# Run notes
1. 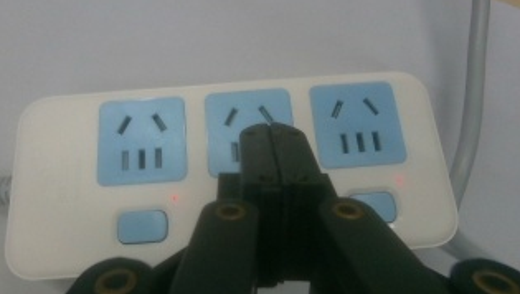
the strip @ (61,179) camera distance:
0.13 m
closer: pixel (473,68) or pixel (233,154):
Pixel (233,154)
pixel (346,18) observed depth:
0.19 m
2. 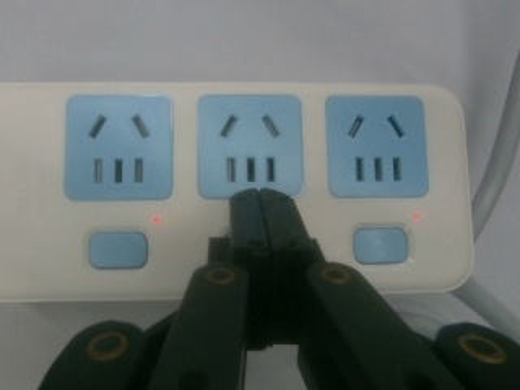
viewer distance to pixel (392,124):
0.12 m
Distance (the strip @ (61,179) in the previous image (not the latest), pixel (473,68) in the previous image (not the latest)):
0.18 m
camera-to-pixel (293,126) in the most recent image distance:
0.12 m
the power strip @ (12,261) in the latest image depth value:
0.10 m
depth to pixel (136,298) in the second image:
0.11 m
